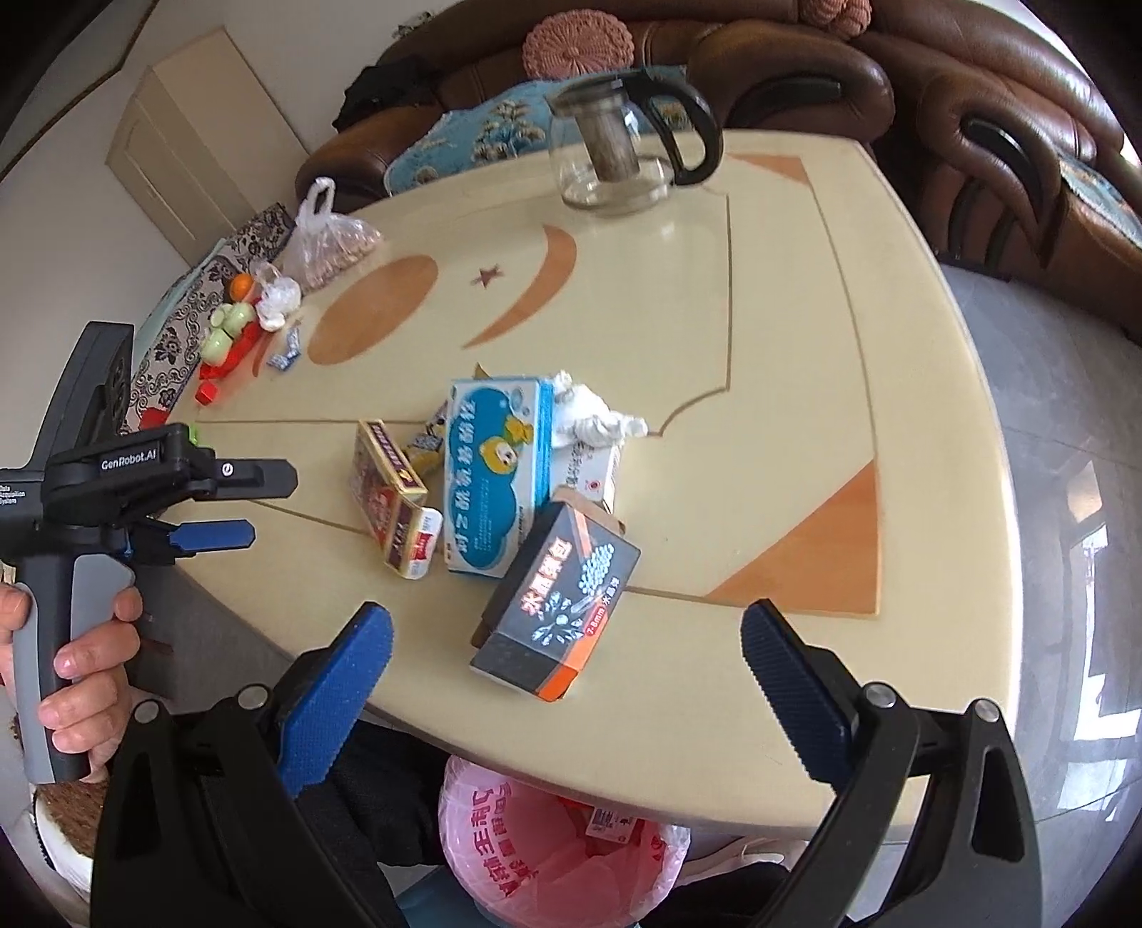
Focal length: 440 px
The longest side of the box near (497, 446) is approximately 0.109 m.
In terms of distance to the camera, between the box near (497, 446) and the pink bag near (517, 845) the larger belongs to the pink bag.
